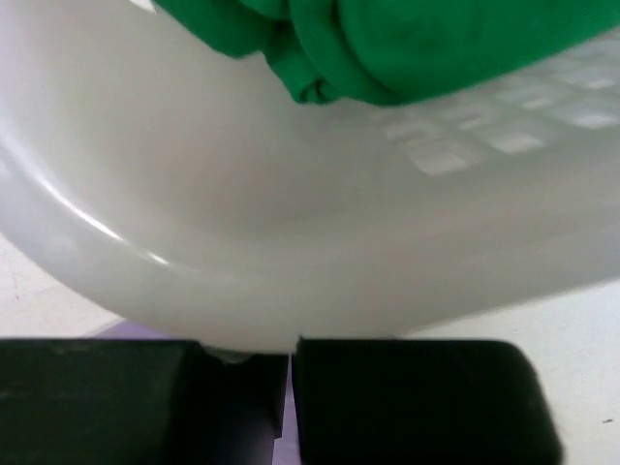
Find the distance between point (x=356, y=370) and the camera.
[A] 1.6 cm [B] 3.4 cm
[B] 3.4 cm

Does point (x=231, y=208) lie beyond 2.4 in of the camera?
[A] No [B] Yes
[B] Yes

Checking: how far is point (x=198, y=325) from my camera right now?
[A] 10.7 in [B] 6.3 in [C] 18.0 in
[B] 6.3 in

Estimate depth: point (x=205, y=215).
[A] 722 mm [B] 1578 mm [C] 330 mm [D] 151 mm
[D] 151 mm

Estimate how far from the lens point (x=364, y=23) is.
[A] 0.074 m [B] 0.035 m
[A] 0.074 m

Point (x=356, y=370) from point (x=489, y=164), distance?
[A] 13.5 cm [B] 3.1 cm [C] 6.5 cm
[A] 13.5 cm

